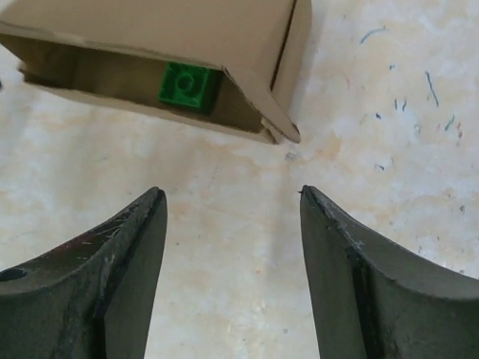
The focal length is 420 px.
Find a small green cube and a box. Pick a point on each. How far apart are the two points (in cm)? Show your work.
Small green cube: at (189, 87), depth: about 27.4 cm
Box: at (116, 17), depth: about 23.6 cm
Difference in the image plane: about 5.1 cm
Depth difference = 27.4 - 23.6 = 3.8 cm
Straight-line distance = sqrt(difference in the image plane^2 + depth difference^2) = sqrt(5.1^2 + 3.8^2) = 6.4 cm
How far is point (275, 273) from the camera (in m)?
0.27
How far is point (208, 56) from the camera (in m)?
0.21
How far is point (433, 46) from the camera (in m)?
0.28
